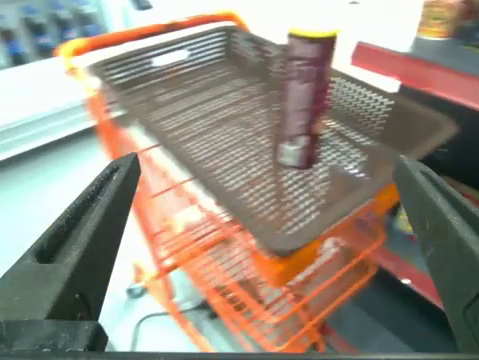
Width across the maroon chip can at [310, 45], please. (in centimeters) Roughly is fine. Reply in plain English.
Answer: Edge to edge, the maroon chip can at [310, 45] spans 5 centimeters.
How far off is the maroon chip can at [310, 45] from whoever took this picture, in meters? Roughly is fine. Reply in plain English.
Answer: The estimated depth of the maroon chip can at [310, 45] from the camera is 0.37 meters.
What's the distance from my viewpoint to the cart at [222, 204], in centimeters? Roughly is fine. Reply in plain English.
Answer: The depth of the cart at [222, 204] is 38 centimeters.
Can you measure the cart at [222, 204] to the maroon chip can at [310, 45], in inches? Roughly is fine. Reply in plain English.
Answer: Between the cart at [222, 204] and the maroon chip can at [310, 45], the distance is 8 inches.
